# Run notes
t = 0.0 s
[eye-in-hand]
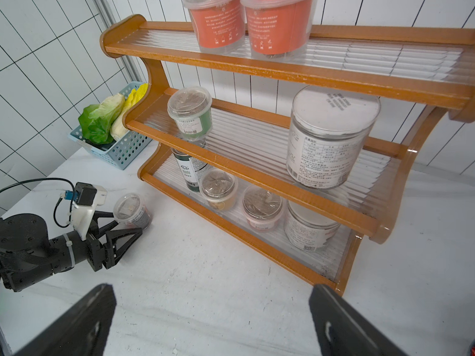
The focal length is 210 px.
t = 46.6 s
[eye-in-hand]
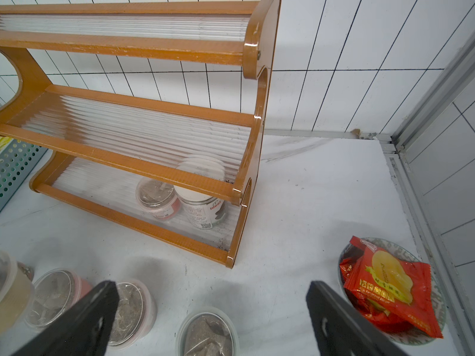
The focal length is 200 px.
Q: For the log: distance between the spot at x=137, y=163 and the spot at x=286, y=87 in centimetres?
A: About 36.1 centimeters.
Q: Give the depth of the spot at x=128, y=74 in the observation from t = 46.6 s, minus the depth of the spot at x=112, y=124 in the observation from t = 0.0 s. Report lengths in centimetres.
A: -13.2 centimeters.
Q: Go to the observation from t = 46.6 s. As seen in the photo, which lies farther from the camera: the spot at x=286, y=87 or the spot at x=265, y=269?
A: The spot at x=286, y=87.
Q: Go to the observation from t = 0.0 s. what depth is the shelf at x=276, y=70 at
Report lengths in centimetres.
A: About 22.1 centimeters.
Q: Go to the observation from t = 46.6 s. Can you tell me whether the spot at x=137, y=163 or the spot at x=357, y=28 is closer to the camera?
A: The spot at x=137, y=163.
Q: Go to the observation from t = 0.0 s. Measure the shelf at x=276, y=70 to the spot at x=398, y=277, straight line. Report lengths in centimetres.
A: About 36.9 centimeters.
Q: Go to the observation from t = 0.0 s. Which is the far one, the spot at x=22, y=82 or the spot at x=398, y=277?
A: The spot at x=22, y=82.
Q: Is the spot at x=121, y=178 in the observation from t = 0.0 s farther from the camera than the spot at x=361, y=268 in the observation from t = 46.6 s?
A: Yes.
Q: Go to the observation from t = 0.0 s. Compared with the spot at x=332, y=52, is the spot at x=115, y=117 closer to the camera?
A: No.
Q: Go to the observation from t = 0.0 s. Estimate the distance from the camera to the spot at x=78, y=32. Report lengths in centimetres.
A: About 60.0 centimeters.
